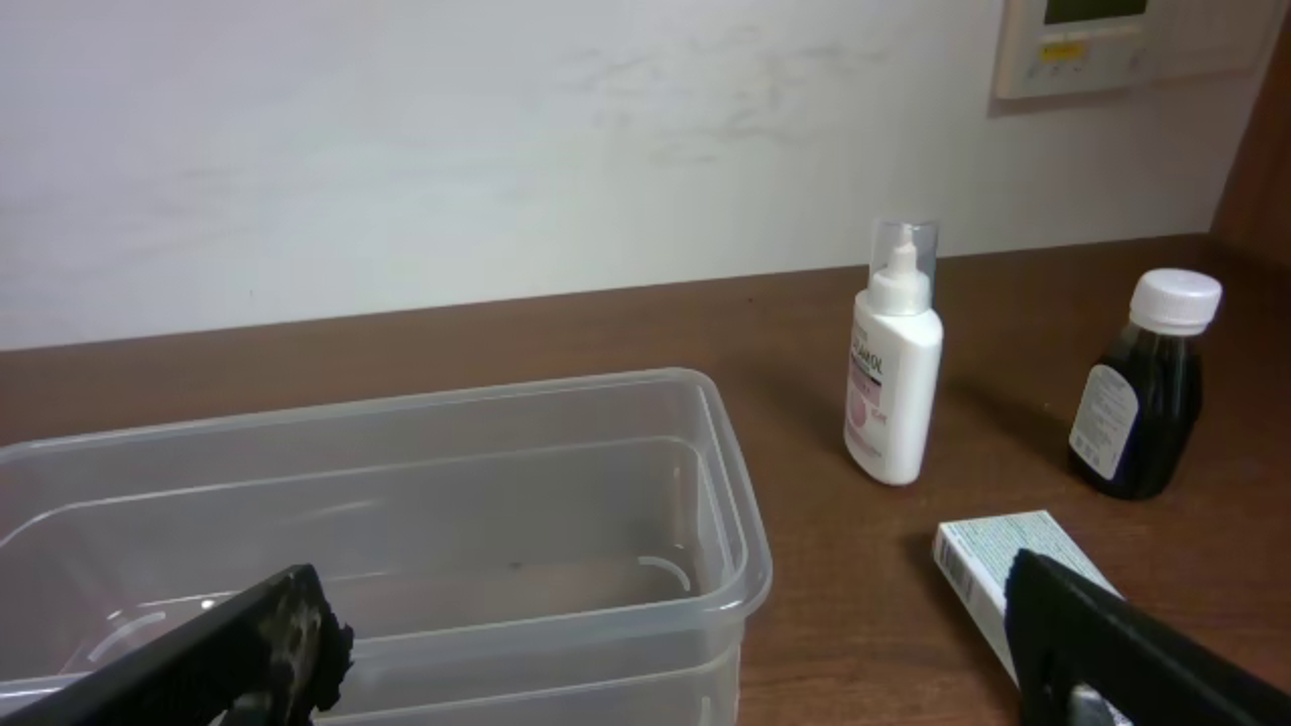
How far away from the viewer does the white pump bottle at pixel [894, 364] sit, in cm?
31.9 centimetres or so.

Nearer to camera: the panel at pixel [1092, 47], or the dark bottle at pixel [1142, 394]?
That would be the dark bottle.

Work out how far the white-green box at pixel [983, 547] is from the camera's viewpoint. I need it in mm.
It's roughly 280 millimetres from the lens.

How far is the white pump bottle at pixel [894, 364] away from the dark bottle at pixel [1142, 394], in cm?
Looks like 11.5 centimetres.

